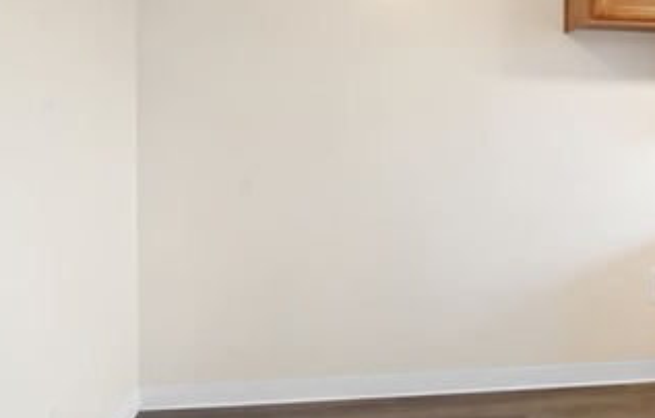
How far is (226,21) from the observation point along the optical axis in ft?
9.66

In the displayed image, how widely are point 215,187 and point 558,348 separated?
1.95 metres

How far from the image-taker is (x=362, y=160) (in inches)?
118

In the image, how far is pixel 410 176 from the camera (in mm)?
3001

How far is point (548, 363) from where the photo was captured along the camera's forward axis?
3.04m

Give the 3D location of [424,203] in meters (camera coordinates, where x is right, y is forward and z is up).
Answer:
(0.51, 3.01, 0.03)

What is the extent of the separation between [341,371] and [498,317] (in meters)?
0.85

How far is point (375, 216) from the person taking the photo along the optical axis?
3033 mm

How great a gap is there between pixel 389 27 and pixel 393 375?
1.77 meters

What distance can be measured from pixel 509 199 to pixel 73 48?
2.03 metres

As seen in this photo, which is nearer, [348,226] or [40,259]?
[40,259]

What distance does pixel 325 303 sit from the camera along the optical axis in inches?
121

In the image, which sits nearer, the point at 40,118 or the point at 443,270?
the point at 40,118

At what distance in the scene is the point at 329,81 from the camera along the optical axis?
2.96m

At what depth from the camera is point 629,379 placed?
302cm

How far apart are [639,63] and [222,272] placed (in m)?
2.41

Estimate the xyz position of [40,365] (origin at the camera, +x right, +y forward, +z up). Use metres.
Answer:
(-0.90, 2.22, -0.50)

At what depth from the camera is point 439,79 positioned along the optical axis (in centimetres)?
294

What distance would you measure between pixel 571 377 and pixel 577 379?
0.04 meters

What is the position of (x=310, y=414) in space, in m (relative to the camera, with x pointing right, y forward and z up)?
(-0.05, 2.96, -0.97)

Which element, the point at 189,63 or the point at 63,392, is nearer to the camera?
the point at 63,392
